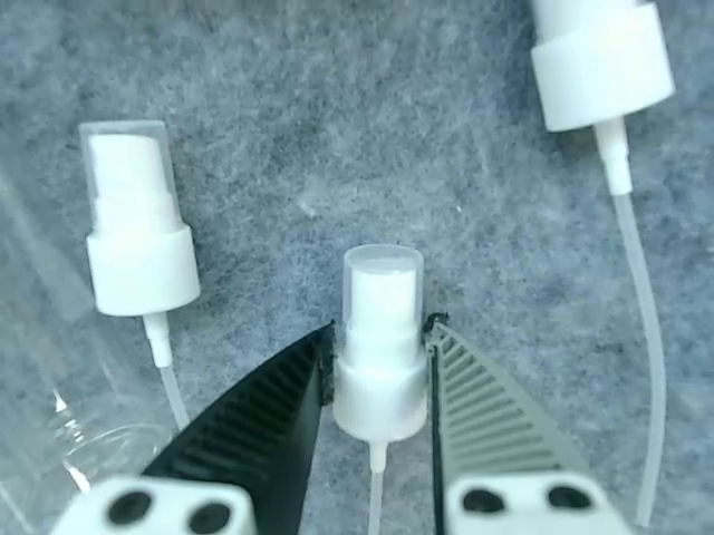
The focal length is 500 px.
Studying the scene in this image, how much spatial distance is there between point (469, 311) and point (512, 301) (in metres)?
0.011

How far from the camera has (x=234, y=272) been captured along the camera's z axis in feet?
0.418

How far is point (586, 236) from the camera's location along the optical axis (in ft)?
0.387

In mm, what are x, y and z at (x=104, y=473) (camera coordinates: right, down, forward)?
(-76, 62, 152)

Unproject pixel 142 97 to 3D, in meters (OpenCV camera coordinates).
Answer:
(-0.049, -0.038, 0.114)

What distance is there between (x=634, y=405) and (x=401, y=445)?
0.062m

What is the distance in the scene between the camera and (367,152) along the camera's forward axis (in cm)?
11.5

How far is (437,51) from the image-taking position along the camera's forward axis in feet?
0.351

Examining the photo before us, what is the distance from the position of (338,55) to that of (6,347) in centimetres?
11.9

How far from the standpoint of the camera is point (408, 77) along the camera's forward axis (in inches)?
4.29

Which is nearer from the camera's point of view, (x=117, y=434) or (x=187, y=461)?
(x=187, y=461)

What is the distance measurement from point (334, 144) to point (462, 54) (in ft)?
0.109

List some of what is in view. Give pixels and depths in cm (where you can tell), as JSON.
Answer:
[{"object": "clear bottle", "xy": [50, 428]}, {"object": "grey worktop", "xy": [336, 112], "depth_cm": 11.2}]

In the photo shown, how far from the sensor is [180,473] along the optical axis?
8.2 centimetres

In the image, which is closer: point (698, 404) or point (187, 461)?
point (187, 461)

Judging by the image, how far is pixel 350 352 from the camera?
117mm

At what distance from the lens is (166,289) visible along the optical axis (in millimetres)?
111

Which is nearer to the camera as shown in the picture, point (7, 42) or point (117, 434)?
point (7, 42)
